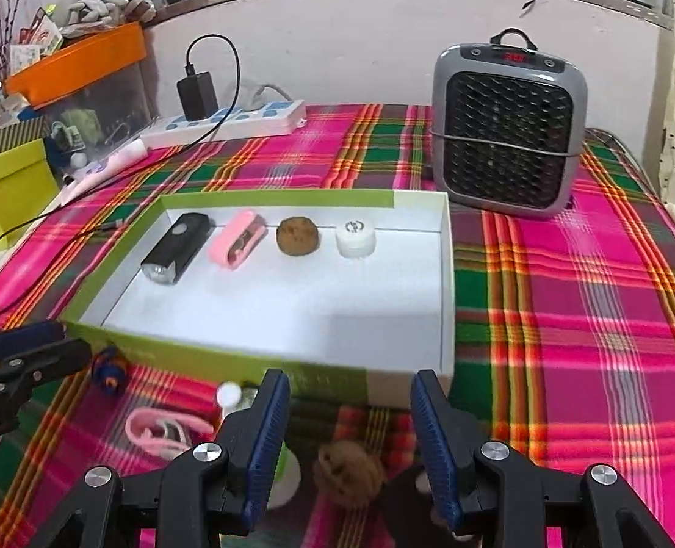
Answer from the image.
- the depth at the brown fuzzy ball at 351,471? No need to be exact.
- 13 centimetres.
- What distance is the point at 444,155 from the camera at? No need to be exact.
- 27 centimetres.
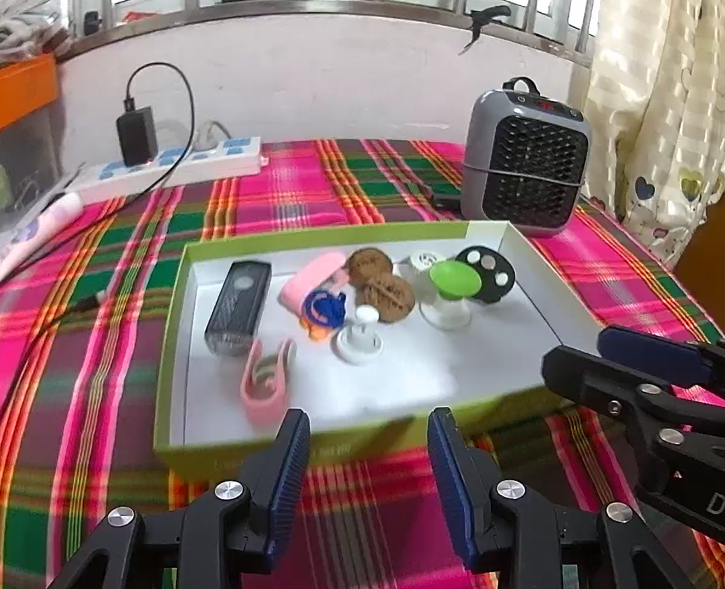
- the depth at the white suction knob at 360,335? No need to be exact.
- 20 centimetres.
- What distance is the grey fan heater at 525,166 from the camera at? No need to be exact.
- 28 centimetres.
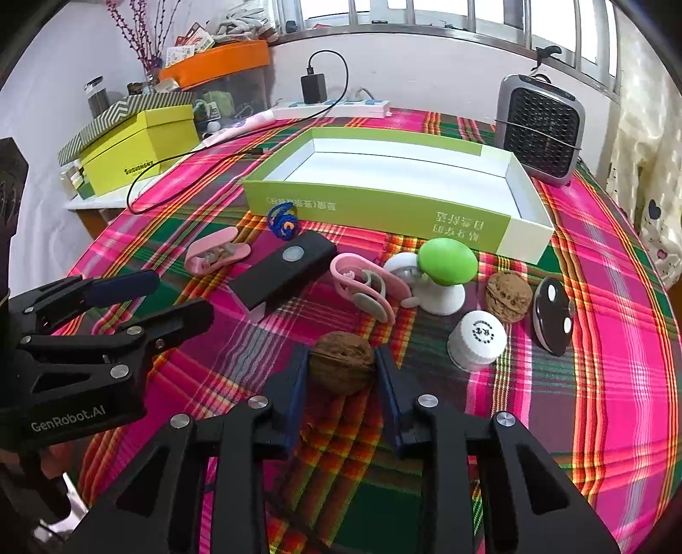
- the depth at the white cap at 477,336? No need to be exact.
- 11 centimetres.
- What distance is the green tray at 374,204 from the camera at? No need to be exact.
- 17 centimetres.
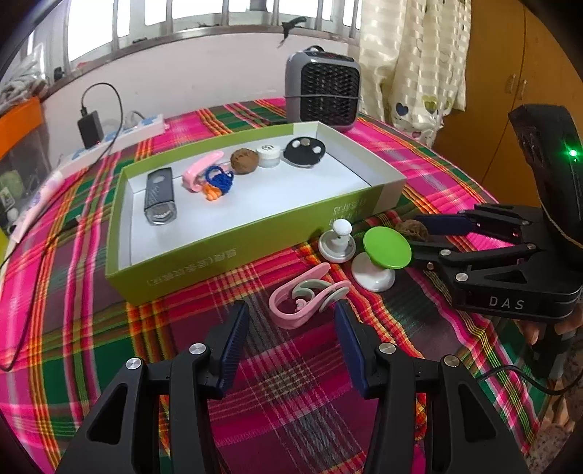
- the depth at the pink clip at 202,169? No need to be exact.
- 18 centimetres.
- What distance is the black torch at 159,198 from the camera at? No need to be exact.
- 15 centimetres.
